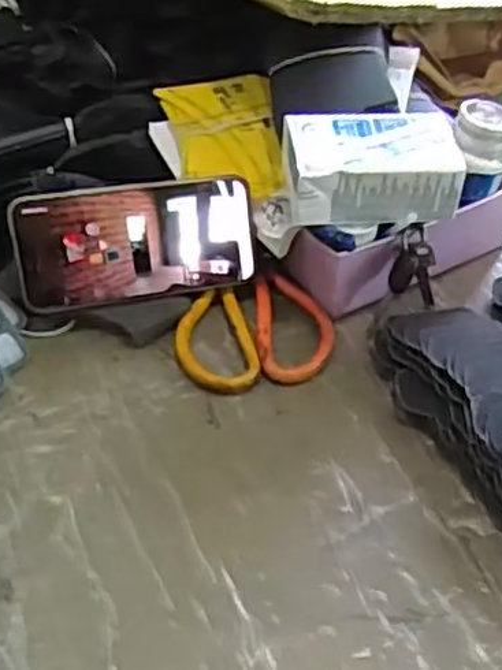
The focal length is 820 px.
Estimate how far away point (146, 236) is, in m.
0.548
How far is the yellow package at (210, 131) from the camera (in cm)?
60.1
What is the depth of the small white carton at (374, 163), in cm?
53.3
